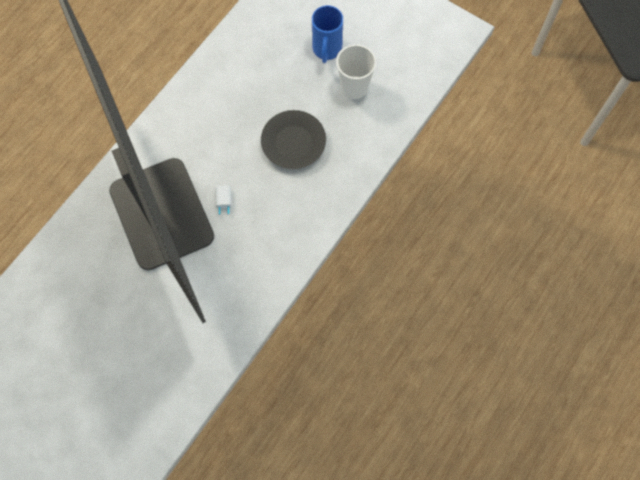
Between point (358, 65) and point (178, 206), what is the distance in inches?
19.73

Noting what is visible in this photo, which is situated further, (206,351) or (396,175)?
(396,175)

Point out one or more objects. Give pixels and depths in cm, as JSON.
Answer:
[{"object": "cup", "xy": [356, 67], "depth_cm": 179.4}, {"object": "mug", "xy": [327, 40], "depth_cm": 175.2}]

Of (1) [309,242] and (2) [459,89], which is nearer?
(1) [309,242]

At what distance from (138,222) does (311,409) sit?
1.020 metres

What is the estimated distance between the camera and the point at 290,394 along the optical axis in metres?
2.496

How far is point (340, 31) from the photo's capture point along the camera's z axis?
1759 millimetres

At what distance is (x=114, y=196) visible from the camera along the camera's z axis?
1.722 metres

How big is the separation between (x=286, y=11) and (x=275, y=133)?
1.050 feet

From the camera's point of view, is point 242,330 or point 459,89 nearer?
point 242,330

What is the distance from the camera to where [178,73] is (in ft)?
6.013

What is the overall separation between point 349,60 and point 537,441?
1.343 meters

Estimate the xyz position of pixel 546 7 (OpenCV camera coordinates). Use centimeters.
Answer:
(82.7, -84.9, 296.0)

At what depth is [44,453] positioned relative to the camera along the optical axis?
155.5 cm

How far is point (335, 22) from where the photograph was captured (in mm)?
1807

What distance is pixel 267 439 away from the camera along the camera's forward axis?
8.042 ft

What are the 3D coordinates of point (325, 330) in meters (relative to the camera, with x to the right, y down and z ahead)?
(0.017, 0.286, 2.563)

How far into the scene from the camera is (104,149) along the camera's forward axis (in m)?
2.781
